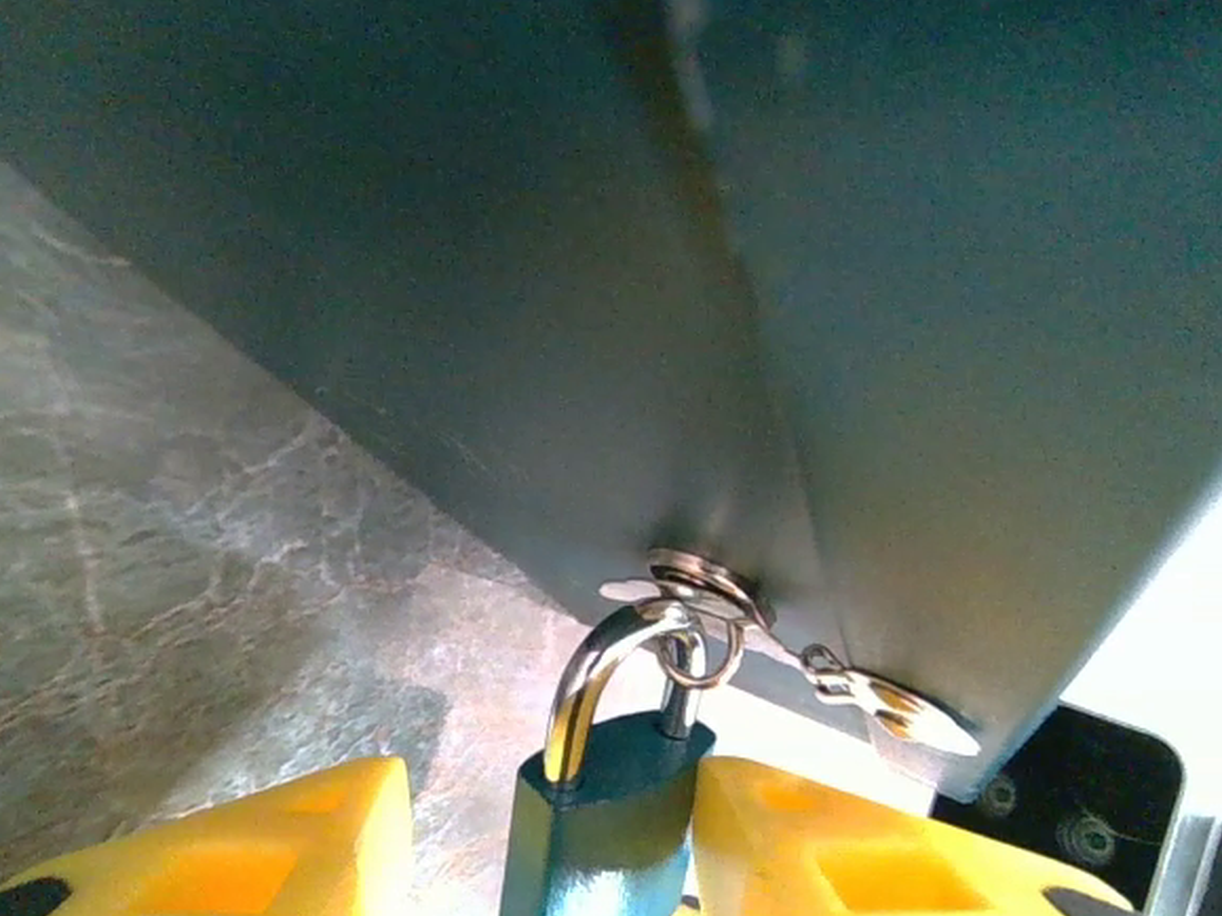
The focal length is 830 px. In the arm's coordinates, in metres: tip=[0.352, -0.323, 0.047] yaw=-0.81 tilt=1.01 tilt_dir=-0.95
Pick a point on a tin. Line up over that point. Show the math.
Tin: at (507, 237)
Going straight down, the gripper lands at: (551, 796)
Error right in the picture ≈ -0.008 m
Error up in the picture ≈ 0.066 m
Picture right, in the arm's axes = (cos(yaw), sin(yaw)) = (cos(-0.81), sin(-0.81)) = (0.689, -0.724)
Picture up, in the arm's axes = (-sin(yaw), cos(yaw)) = (0.724, 0.689)
Move = error right * picture right + error up * picture up = -0.008 * (0.689, -0.724) + 0.066 * (0.724, 0.689) = (0.042, 0.051) m
Target = tip + move = (0.352, -0.323) + (0.042, 0.051) = (0.394, -0.272) m
Length of the move = sqrt(0.042^2 + 0.051^2) = 0.066 m
Lined up to begin with (within 0.02 m)? 0.066 >= 0.02, so no
